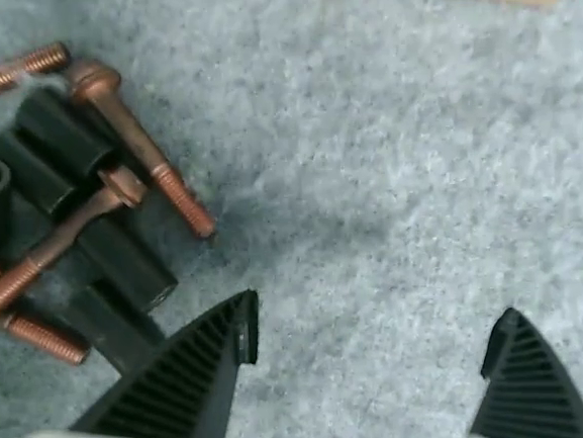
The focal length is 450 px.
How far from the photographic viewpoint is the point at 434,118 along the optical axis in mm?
161

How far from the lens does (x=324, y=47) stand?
164mm

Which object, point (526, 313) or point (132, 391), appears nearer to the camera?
point (132, 391)

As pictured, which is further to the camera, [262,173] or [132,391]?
[262,173]

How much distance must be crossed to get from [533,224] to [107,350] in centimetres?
15.3

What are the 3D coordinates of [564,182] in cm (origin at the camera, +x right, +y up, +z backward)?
(9.4, 1.3, -15.8)

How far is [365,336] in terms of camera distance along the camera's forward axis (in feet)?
0.527

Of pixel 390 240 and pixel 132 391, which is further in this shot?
pixel 390 240

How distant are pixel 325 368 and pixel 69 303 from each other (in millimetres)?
92

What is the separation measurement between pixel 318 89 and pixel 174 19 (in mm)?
59

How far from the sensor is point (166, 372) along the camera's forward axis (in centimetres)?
9.4

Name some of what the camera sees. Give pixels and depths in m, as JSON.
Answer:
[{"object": "bolts", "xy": [143, 157], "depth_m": 0.159}]

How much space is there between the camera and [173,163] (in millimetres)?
166

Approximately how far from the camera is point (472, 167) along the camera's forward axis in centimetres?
16.0

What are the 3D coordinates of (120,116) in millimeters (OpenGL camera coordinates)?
(-59, 36, -159)

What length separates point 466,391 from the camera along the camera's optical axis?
0.159 metres

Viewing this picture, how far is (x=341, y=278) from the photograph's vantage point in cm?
16.1

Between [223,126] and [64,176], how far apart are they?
5.7 cm
